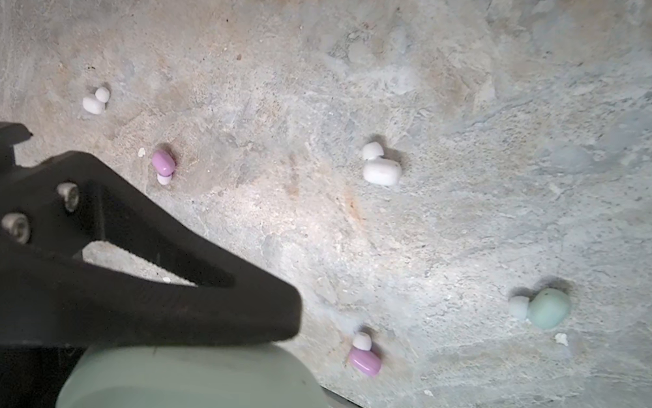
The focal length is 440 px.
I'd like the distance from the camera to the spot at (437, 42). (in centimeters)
It's about 27.4 cm away.
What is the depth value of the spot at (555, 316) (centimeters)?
28.1 cm or so.
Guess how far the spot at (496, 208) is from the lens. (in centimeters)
The camera is 28.8 cm from the spot at (496, 208).
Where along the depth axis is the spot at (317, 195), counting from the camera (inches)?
About 12.5 in from the camera.
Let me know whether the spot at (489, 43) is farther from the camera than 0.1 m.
yep
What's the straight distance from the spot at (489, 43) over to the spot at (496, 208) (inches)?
About 3.3 in, straight-line.
